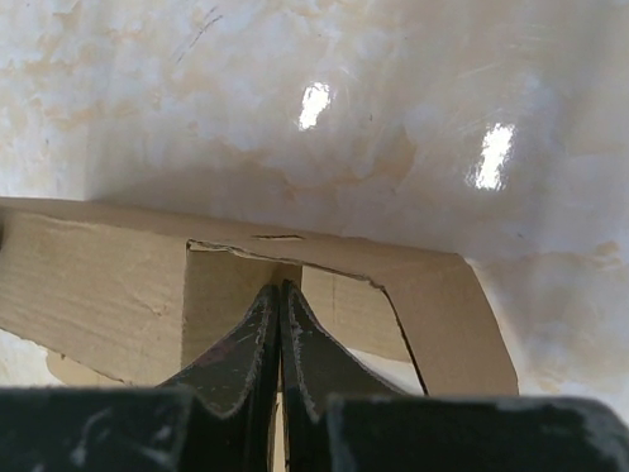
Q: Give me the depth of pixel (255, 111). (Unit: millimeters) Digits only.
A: 224
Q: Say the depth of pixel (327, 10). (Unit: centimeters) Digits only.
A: 19.7
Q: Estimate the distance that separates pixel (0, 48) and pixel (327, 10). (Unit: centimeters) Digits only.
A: 24.8
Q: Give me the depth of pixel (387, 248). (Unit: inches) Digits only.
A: 7.6
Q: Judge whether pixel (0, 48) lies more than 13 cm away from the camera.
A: Yes
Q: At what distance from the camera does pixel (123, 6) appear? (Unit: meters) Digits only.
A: 0.253
